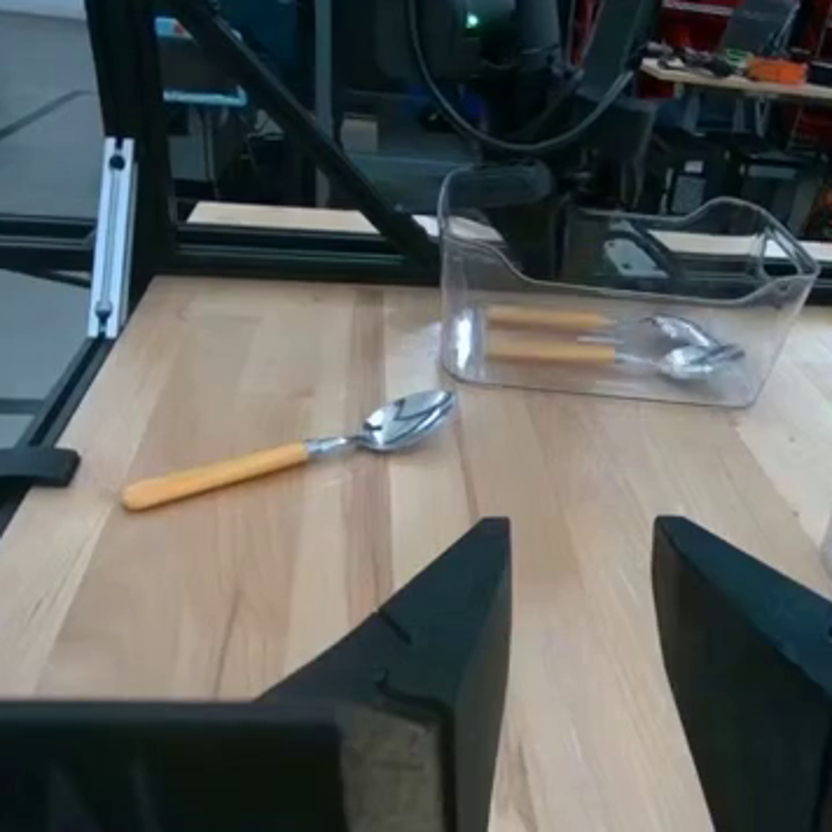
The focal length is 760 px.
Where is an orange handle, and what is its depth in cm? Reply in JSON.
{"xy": [157, 491], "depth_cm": 38.0}
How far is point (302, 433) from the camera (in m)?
0.447
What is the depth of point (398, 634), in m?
0.069
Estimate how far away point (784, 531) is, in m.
0.419
